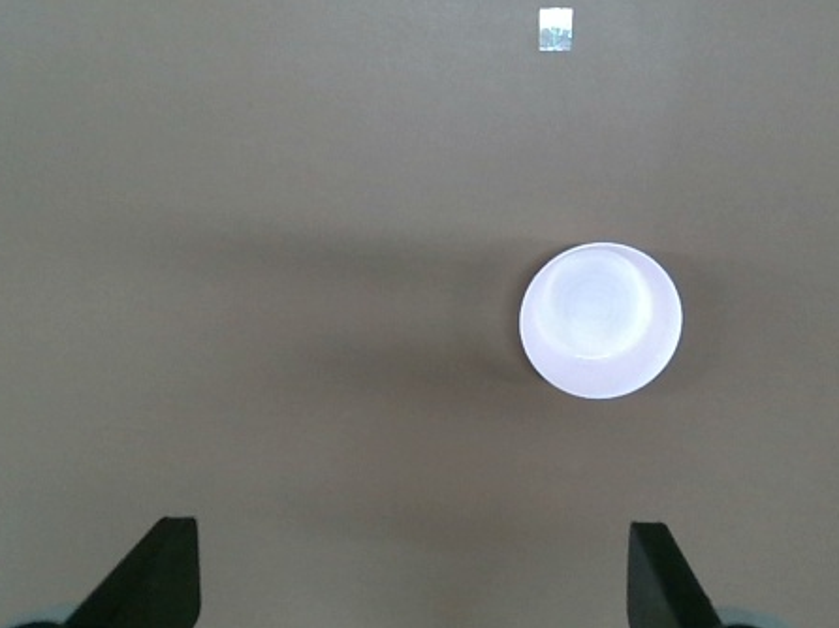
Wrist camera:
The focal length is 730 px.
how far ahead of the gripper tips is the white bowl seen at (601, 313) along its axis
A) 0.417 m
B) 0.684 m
A) 0.417 m
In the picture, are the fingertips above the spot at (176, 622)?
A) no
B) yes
B) yes
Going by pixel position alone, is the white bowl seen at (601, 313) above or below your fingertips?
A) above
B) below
A) above
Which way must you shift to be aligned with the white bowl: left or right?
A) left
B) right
B) right
